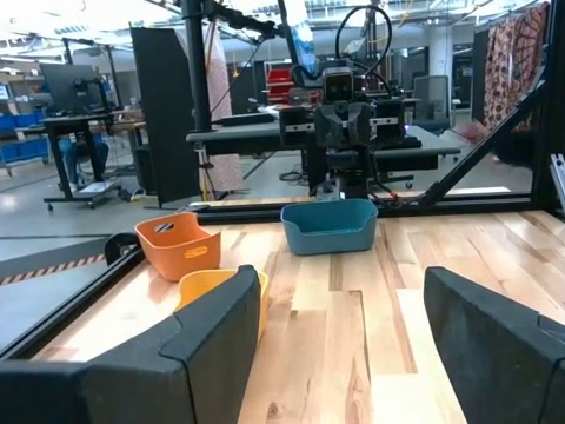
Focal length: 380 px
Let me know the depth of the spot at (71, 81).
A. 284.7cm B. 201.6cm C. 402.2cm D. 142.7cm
C
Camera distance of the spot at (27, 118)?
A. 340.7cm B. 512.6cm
B
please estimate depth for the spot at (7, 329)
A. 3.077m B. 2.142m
B
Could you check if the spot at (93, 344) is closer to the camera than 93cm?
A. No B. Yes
B
